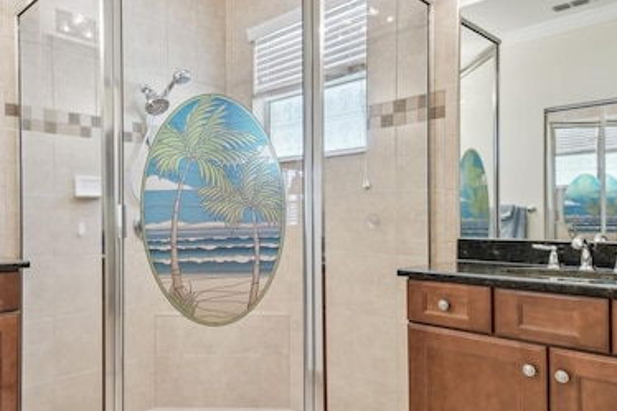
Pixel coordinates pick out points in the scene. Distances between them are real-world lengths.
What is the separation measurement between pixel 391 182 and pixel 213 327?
3.36ft

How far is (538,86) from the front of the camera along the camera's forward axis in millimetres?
2059

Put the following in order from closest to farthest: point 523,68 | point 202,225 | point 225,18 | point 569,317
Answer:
point 569,317 < point 202,225 < point 523,68 < point 225,18

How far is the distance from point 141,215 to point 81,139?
65 centimetres

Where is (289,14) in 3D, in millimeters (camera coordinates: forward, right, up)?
(2213, -103, 876)

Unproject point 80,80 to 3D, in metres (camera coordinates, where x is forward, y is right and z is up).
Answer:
(2.00, -1.03, 0.57)

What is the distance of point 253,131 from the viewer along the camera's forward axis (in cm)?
181

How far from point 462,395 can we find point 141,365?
1212 mm

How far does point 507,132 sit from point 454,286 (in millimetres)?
761

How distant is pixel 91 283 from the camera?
1.90 meters

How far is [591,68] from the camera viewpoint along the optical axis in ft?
6.50

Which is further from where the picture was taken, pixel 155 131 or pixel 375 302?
pixel 375 302

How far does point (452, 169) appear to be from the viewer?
216cm

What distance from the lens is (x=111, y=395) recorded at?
1.61 metres

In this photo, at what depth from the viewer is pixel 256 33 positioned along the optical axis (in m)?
2.37

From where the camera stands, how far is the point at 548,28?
6.72 feet

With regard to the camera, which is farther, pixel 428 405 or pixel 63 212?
pixel 63 212

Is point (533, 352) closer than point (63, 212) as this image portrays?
Yes

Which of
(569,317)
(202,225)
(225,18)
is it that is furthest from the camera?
(225,18)

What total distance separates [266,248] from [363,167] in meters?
0.71

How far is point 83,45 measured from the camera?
196 centimetres

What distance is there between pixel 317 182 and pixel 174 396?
126cm

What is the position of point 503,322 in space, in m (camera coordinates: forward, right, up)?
(1.60, 0.59, -0.37)
